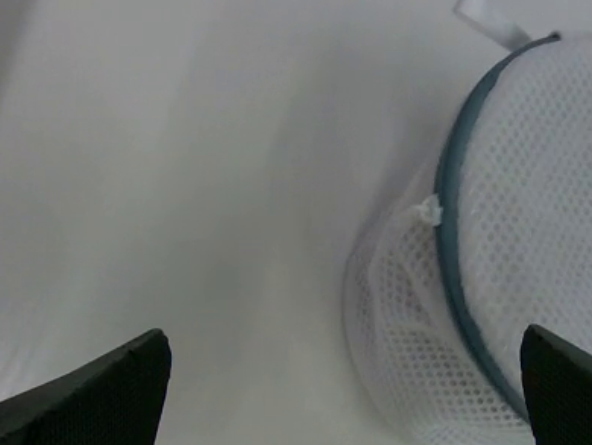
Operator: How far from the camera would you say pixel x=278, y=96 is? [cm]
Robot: 30.1 cm from the camera.
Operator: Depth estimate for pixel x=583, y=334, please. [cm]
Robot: Roughly 18.6 cm.
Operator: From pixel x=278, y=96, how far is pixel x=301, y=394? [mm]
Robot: 144 mm
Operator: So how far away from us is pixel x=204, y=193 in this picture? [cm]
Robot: It's roughly 27.5 cm from the lens.
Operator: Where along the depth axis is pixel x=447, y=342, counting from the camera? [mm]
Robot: 193 mm from the camera.
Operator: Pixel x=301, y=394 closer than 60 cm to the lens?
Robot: yes
